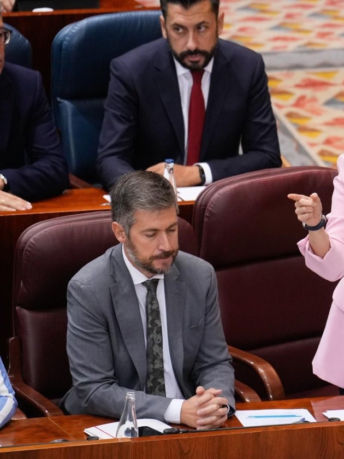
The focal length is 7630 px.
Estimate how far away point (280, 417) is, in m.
19.650
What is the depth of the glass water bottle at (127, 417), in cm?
1936.5
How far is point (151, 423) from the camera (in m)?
19.588
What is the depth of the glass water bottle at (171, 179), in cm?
2071.8
